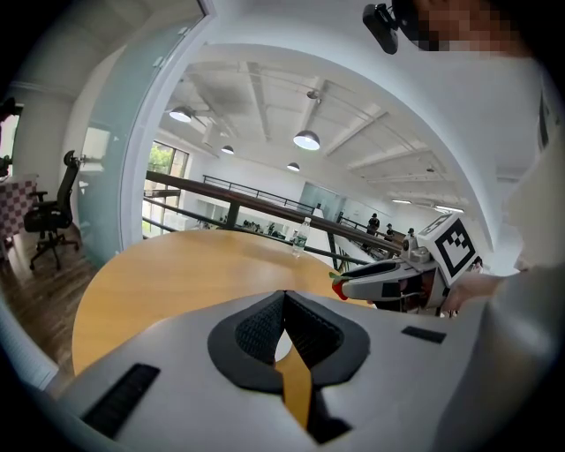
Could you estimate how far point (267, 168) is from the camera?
19.062 ft

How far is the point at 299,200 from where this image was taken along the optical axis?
6.08 metres

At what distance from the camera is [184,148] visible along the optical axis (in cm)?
428.1

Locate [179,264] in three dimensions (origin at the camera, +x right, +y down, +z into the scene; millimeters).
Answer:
(-348, 137, 375)

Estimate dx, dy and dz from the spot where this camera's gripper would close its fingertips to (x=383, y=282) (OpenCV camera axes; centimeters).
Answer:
(11.6, 1.9, 2.3)

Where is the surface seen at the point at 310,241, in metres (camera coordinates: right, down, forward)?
(0.934, 0.586, 4.392)

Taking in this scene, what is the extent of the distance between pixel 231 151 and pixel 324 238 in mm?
5199

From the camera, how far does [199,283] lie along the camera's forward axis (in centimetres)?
33.8

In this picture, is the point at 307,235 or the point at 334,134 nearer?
the point at 307,235

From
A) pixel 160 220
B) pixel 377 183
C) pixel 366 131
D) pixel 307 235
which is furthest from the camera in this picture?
pixel 377 183

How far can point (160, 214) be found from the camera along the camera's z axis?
13.096ft

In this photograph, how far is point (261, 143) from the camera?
5.55m

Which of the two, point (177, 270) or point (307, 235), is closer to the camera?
point (177, 270)

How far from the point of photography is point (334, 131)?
3896 millimetres

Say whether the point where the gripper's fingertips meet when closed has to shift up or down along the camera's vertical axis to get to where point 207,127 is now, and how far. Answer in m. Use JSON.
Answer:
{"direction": "up", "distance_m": 2.901}

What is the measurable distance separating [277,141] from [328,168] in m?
2.65

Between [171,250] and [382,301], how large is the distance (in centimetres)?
62.7

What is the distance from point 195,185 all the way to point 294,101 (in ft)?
12.52

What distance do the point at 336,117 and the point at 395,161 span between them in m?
2.58

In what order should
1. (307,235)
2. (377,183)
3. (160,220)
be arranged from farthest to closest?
1. (377,183)
2. (160,220)
3. (307,235)

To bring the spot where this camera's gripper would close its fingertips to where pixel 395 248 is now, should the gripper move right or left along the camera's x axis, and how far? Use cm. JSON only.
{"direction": "right", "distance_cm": 96.7}

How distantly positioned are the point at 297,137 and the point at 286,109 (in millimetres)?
2227

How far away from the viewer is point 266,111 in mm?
3618

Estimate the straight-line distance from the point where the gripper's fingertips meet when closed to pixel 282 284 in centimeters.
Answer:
39.3

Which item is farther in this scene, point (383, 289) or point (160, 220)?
point (160, 220)

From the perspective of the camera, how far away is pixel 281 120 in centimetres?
399.5

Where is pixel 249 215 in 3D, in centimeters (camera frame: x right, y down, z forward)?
(-137.4, -34.3, 541.1)
